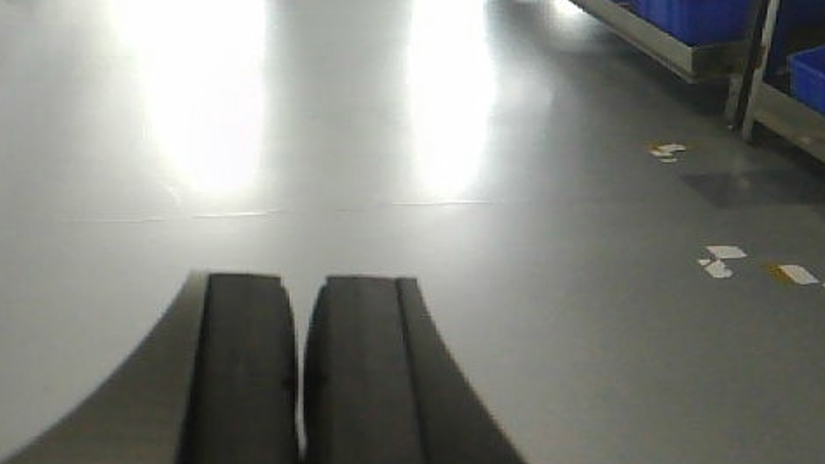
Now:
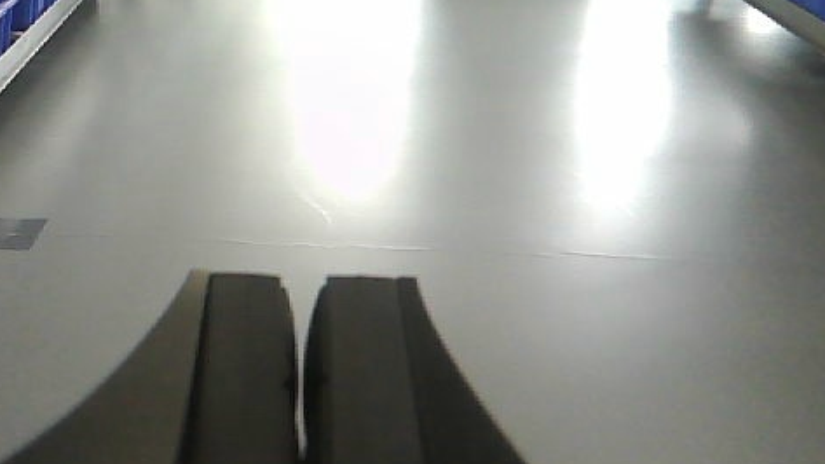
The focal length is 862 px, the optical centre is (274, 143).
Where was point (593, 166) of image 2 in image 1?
[416, 132]
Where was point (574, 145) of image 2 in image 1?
[399, 115]
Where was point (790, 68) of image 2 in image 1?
[582, 39]
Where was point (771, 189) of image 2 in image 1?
[564, 139]
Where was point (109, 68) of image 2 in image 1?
out of view
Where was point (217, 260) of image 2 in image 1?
[72, 241]
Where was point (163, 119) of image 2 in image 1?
[10, 118]
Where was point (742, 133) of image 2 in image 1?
[541, 95]
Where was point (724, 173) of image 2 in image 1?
[526, 129]
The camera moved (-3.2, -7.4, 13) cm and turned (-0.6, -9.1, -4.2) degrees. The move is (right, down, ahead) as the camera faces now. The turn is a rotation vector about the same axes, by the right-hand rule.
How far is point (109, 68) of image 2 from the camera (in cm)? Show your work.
Match in image 1: out of view, so can't triangulate
Depth by eye ≈ 286.7 cm
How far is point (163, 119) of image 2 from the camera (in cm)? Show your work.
Match in image 1: (10, 118)
Lens distortion: small
With the camera's turn undone = (10, 118) rotated by (0.6, 9.1, 4.2) degrees = (157, 96)
Parallax in y = 96 − 119 = -23 px
Pixels from centre = 96 − 143 = -47 px
Depth = (focal length × move down − pixels from centre × move ahead) ÷ parallax = (862 × (-7.4) − (-47) × 13) ÷ (-23) = (-6378.8 − (-611)) ÷ (-23) = -5767.8 ÷ (-23) = 250.8 cm
